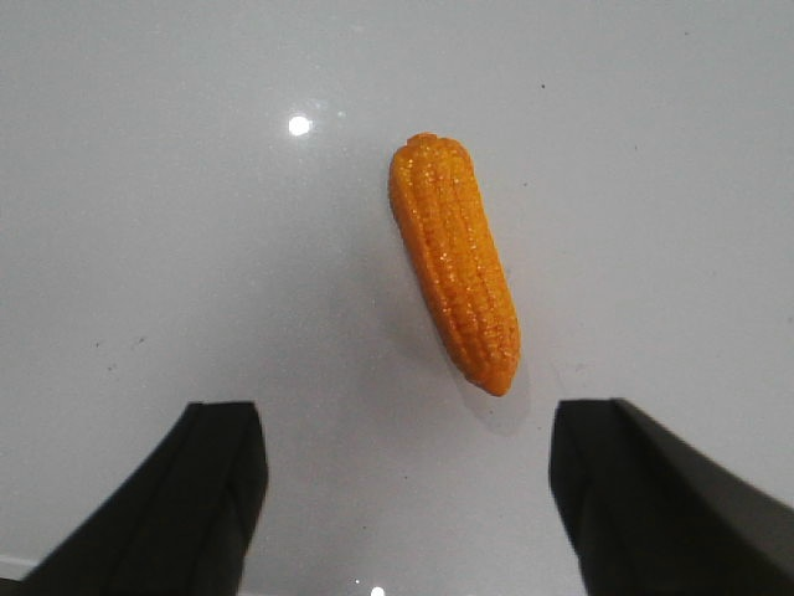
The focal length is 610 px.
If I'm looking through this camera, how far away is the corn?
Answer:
about 11.5 inches
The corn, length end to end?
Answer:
about 5.4 inches
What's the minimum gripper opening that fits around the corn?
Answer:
about 1.6 inches
